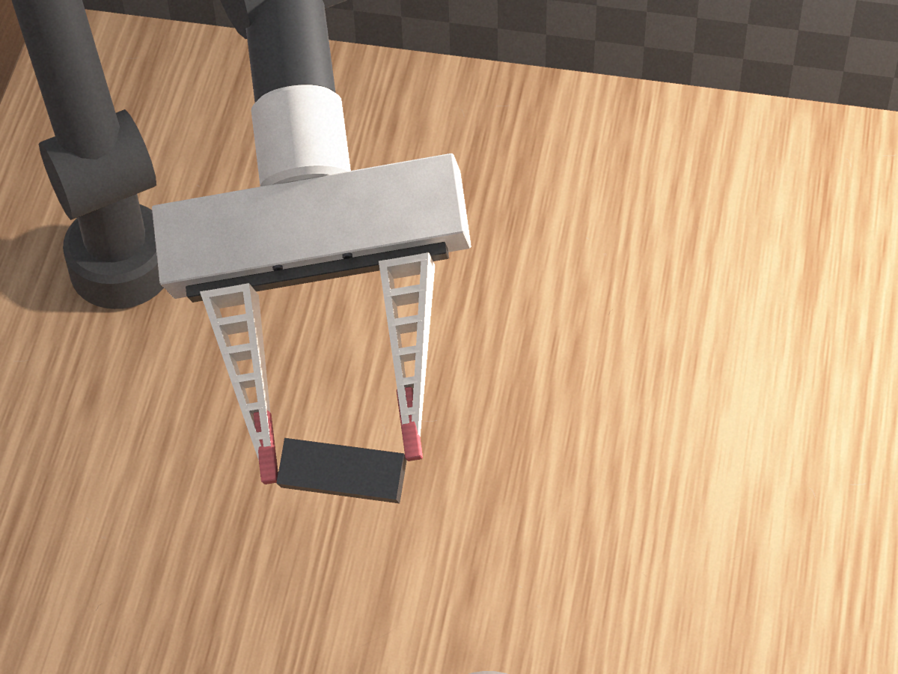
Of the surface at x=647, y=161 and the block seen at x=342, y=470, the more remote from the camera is the surface at x=647, y=161.
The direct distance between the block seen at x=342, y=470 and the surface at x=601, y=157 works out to fifty-three centimetres.
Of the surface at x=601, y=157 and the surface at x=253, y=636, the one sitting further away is the surface at x=601, y=157.
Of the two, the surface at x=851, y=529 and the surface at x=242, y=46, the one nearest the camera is the surface at x=851, y=529.
